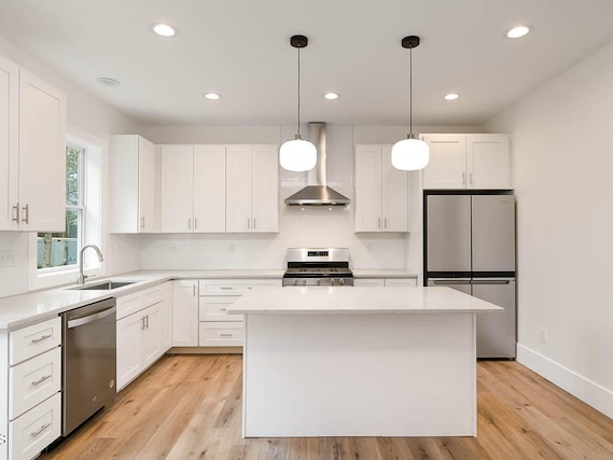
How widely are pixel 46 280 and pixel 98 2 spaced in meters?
2.08

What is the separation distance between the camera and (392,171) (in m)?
4.24

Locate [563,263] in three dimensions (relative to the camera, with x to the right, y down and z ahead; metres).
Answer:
(2.13, 0.28, 2.97)

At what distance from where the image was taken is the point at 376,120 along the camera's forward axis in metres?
4.26

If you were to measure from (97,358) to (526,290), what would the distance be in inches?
146

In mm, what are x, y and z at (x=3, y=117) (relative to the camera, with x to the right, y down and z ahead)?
(-1721, -638, 2131)

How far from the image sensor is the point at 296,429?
2266 mm

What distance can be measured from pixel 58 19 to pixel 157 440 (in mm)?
2669

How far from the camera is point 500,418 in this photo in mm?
2488

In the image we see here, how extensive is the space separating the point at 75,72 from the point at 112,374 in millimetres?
2410

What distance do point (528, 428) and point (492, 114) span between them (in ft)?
10.4

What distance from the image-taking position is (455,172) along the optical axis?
12.4ft

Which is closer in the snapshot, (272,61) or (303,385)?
(303,385)

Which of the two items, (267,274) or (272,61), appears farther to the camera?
(267,274)

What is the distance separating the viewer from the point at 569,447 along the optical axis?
214cm

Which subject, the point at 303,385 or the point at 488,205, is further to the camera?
the point at 488,205

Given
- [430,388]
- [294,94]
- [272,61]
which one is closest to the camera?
[430,388]

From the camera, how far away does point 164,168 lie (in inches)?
169

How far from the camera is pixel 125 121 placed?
4186mm

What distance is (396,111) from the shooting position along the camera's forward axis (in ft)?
13.0

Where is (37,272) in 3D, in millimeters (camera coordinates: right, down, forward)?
(-2075, 324, 2880)

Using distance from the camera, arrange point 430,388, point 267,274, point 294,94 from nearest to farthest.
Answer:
point 430,388 → point 294,94 → point 267,274

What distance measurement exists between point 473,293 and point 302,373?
2210 millimetres
